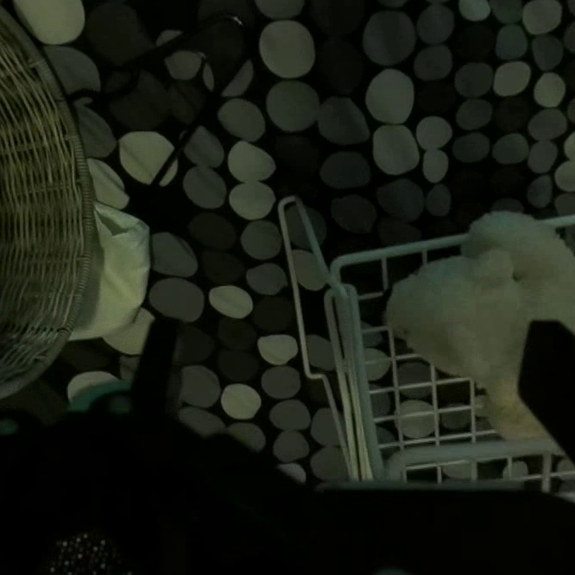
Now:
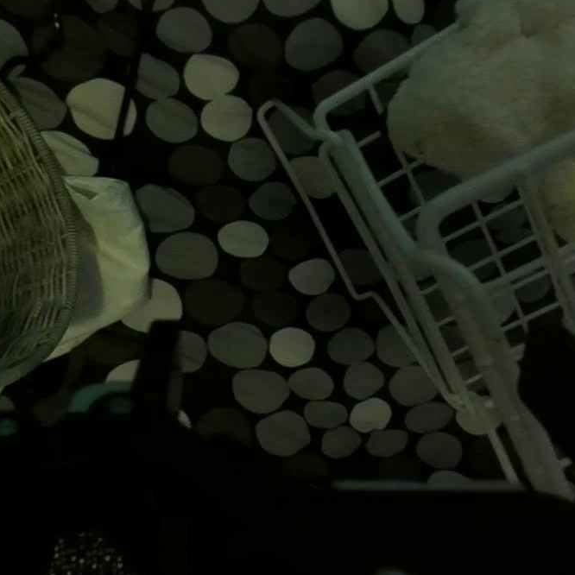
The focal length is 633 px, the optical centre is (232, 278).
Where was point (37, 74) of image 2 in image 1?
[101, 110]
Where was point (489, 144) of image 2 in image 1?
[458, 361]
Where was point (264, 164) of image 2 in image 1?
[270, 247]
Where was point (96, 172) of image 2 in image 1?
[124, 207]
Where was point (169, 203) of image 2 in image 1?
[178, 251]
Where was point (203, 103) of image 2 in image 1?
[236, 182]
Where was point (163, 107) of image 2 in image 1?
[201, 174]
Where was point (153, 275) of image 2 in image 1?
[142, 306]
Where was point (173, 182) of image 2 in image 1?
[188, 236]
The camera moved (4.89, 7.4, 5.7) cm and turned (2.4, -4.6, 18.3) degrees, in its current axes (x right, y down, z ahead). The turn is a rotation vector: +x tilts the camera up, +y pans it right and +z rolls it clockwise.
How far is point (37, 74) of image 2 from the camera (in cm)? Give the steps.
In image 1: (101, 110)
Lens distortion: small
Corrected for the turn = (101, 110) rotated by (-2.4, 4.6, -18.3) degrees = (113, 180)
Parallax in y = 180 - 74 = 106 px
Pixels from centre = 180 - 278 = -98 px
Depth = (focal length × move down - pixels from centre × move ahead) / parallax = (633 × 7.4 - (-98) × 5.7) / 106 = (4684.2 - (-558.6)) / 106 = 5242.8 / 106 = 49.5 cm
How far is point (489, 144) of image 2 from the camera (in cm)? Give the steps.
In image 1: (458, 361)
Lens distortion: small
Corrected for the turn = (458, 361) rotated by (-2.4, 4.6, -18.3) degrees = (537, 304)
Parallax in y = 304 - 144 = 160 px
Pixels from centre = 304 - 278 = 26 px
Depth = (focal length × move down - pixels from centre × move ahead) / parallax = (633 × 7.4 - 26 × 5.7) / 160 = (4684.2 - 148.2) / 160 = 4536 / 160 = 28.4 cm
